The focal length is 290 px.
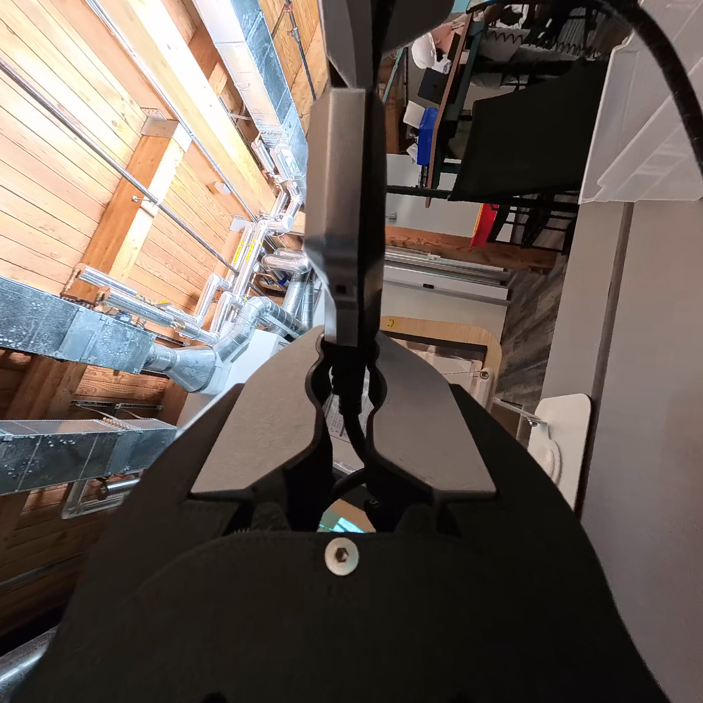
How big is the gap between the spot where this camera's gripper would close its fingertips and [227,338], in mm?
2997

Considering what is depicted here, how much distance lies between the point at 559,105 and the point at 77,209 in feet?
9.147

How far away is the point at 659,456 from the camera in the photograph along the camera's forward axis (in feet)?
0.880

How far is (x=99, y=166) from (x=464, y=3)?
3.235m

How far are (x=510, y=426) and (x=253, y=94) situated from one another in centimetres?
348.7

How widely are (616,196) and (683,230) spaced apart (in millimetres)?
79

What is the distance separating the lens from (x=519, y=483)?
65mm

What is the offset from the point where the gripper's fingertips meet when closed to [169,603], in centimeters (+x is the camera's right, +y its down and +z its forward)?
(-2.7, 4.7, -9.9)

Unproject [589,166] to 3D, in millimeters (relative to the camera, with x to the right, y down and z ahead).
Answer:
(274, -213, 340)

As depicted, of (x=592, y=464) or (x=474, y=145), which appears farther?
(x=474, y=145)

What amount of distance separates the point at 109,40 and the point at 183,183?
3.262 ft

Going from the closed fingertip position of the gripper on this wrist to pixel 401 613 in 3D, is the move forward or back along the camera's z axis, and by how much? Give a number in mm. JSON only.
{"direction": "back", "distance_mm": 100}

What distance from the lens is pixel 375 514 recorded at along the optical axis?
0.772ft

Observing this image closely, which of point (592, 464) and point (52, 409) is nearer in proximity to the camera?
point (592, 464)

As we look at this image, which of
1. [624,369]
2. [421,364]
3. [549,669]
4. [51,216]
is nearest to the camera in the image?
[549,669]

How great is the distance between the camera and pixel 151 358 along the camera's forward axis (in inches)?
86.94

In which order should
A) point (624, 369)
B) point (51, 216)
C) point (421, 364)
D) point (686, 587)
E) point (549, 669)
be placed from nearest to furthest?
point (549, 669) → point (421, 364) → point (686, 587) → point (624, 369) → point (51, 216)

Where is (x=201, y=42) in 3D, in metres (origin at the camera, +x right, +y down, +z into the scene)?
(-1.253, -2.575, 2.459)

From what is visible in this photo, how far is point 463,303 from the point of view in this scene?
4200mm

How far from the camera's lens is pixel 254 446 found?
74mm

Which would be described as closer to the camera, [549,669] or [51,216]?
[549,669]

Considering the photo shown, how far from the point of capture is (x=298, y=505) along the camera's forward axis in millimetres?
73

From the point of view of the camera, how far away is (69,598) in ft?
8.721

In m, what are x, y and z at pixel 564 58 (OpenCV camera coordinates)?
(1.732, -2.391, 2.404)

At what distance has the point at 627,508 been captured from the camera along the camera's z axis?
28.8 centimetres

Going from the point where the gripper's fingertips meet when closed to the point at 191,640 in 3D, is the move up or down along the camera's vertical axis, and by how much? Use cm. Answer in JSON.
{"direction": "down", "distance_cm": 5.0}
